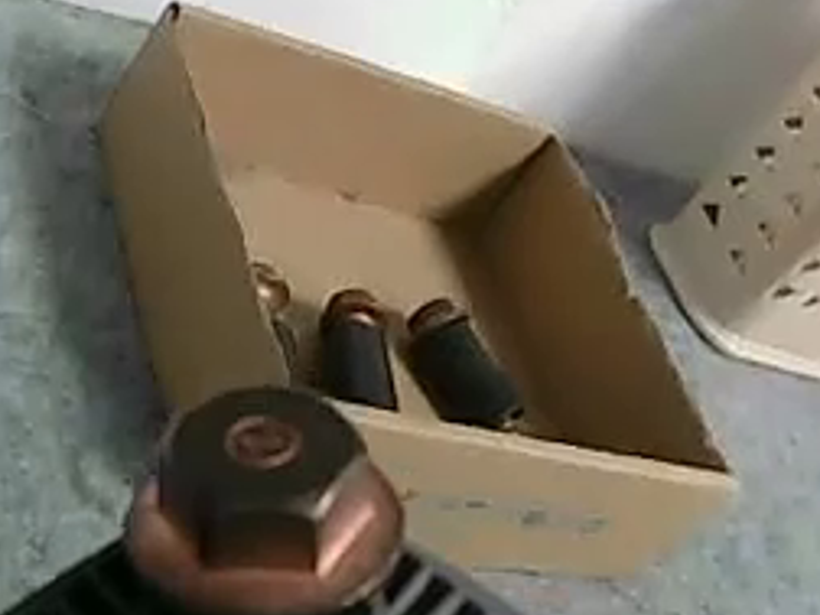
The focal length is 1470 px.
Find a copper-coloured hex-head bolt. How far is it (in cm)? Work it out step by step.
Pixel: (261, 522)
Edges: (135, 504), (398, 504)
Apparent size = 398 - 135 = 263 px
Real size ≈ 2.1 cm
Depth = focal length · real size / apparent size = 1470 · 2.1 / 263 = 11.7 cm
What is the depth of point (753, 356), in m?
0.578
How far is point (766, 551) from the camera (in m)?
0.492
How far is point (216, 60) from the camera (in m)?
0.434
